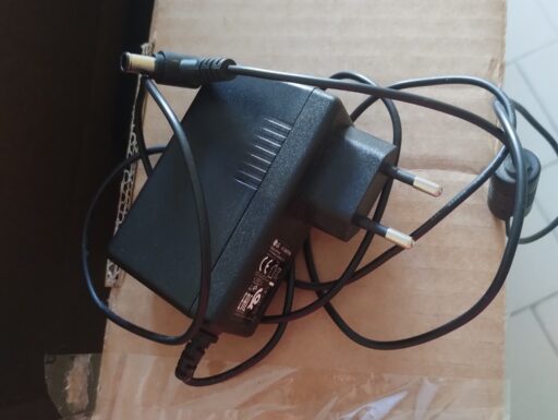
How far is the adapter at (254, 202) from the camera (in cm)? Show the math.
Opposite edges: (319, 89), (187, 316)
Physical size ≈ 8.8 cm
Size in the image = √((319 - 187)² + (316 - 89)²) = 263 px
Focal length ≈ 450 px
Distance = focal length · physical size / size in the image = 450 · 8.8 / 263 = 15.1 cm
